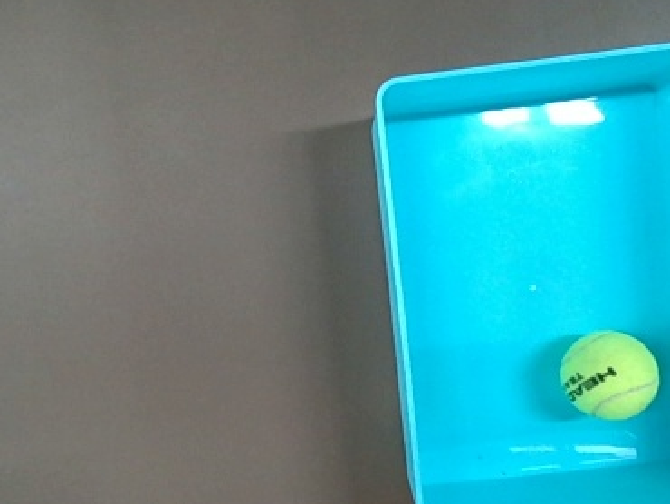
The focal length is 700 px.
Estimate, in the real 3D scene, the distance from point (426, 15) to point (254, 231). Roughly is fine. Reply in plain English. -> Going straight from point (426, 15) to point (254, 231) covers 214mm.
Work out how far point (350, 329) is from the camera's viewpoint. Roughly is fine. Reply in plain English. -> From the lens, point (350, 329) is about 563mm away.
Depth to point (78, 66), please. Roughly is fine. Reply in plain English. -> Point (78, 66) has a depth from the camera of 540mm.
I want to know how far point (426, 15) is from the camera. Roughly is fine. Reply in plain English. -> Point (426, 15) is at a depth of 559mm.
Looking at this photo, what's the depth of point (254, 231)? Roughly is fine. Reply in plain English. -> In camera coordinates, point (254, 231) has a depth of 555mm.
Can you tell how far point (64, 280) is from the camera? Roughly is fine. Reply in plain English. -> The camera sees point (64, 280) at a depth of 545mm.
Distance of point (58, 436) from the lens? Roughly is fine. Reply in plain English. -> From where the picture was taken, point (58, 436) is about 549mm away.
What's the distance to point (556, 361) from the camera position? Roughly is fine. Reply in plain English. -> Point (556, 361) has a depth from the camera of 578mm.
